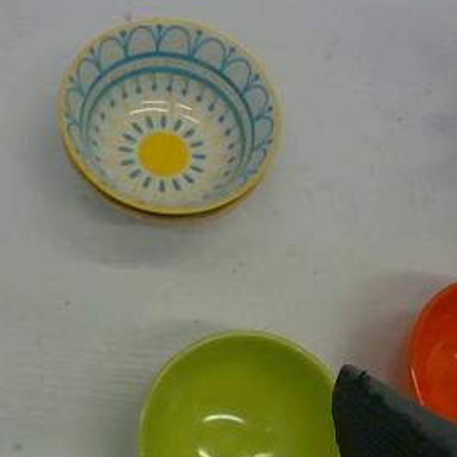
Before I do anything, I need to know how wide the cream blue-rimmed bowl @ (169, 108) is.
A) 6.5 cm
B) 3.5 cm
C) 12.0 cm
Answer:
C
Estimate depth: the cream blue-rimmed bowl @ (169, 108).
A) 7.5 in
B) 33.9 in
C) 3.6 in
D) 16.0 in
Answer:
D
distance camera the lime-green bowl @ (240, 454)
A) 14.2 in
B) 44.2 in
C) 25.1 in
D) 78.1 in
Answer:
A
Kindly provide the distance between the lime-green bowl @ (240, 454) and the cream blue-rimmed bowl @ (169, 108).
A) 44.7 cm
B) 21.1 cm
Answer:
B
